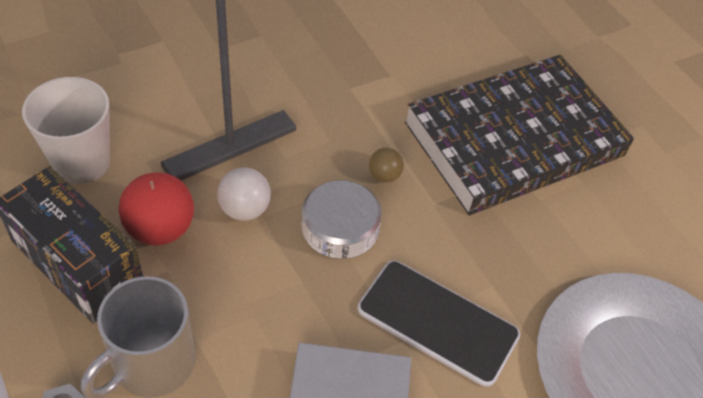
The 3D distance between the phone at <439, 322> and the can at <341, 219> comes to 14.8 centimeters.
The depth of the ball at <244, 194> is 87.5 centimeters.
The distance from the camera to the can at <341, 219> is 88.4 centimeters.
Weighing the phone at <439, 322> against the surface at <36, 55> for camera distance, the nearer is the phone at <439, 322>.
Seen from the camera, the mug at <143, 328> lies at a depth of 82.7 centimeters.
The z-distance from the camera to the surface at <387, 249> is 90.8 centimeters.
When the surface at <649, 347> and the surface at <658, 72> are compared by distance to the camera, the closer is the surface at <649, 347>.
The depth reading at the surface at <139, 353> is 71.9 centimeters.
